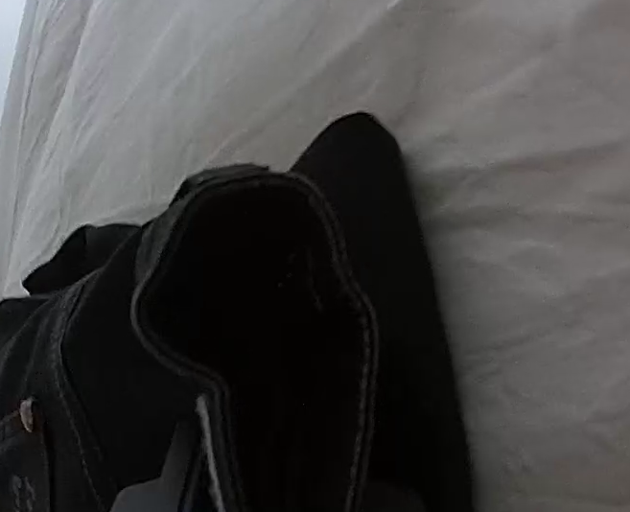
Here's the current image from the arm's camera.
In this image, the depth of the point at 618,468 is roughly 86 millimetres.
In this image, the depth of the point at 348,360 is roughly 99 millimetres.
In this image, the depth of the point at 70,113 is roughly 366 millimetres.
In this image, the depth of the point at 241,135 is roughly 197 millimetres.
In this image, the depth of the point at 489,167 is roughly 119 millimetres.
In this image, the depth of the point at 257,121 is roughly 192 millimetres.
